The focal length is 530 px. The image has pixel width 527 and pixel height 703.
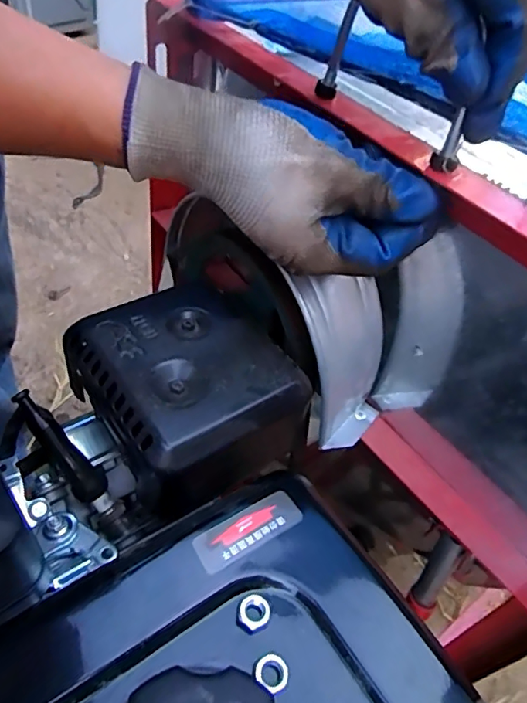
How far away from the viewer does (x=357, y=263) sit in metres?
0.27

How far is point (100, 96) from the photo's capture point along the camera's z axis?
23.5 centimetres

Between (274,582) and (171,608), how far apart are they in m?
0.04

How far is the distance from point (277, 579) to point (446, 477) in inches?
7.36

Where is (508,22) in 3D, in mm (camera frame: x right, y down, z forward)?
(99, -133, 213)

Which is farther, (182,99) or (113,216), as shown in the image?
(113,216)

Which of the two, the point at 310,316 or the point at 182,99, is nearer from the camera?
the point at 182,99

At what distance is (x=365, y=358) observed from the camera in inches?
14.12

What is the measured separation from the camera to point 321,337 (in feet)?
1.06

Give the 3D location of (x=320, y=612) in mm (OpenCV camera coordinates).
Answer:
(25, 113, 227)

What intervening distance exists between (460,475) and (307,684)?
0.21 meters

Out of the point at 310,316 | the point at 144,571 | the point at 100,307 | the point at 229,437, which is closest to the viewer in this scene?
the point at 144,571

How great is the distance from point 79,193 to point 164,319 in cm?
117.9

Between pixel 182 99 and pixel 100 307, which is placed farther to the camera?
pixel 100 307

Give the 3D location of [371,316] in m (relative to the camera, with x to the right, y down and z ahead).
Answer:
(0.072, -0.023, 0.350)

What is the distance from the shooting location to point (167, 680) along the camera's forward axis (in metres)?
0.19

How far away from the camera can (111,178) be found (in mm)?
1422

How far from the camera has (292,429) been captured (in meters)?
0.39

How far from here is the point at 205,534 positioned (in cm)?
23.9

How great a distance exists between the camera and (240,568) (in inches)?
9.17

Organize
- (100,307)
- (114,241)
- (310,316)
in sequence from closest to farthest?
(310,316)
(100,307)
(114,241)

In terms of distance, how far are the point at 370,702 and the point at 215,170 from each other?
0.24 m

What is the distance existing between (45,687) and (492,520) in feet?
0.93
